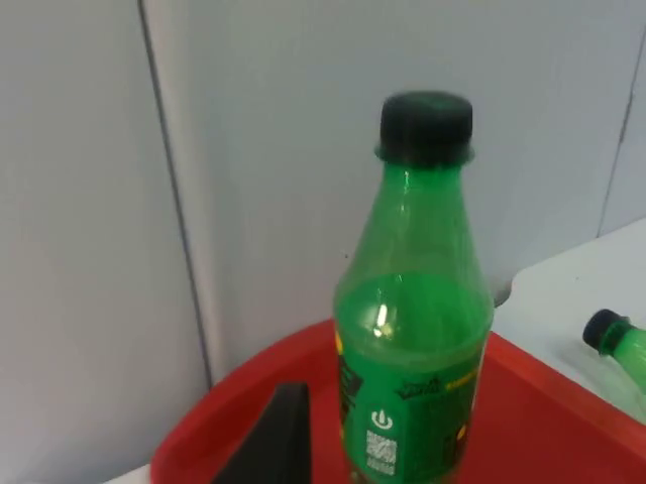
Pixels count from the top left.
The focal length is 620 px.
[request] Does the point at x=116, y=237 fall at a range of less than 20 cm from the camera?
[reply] Nope.
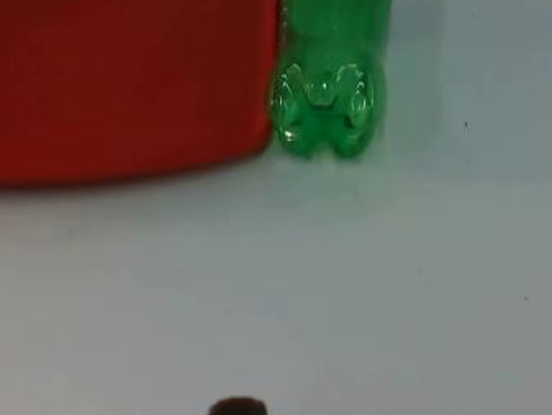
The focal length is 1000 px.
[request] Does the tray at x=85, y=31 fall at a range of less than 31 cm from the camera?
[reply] Nope.
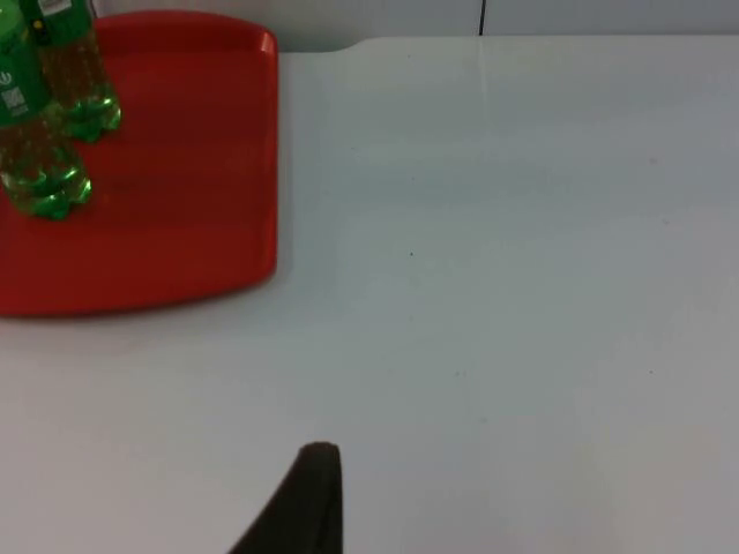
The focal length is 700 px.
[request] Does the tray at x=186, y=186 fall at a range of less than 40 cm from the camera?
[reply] Nope.
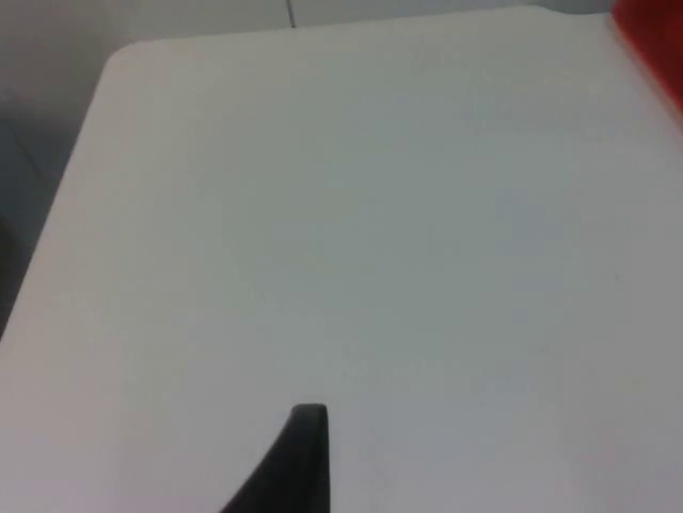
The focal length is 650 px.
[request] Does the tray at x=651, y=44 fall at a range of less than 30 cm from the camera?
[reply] Nope.
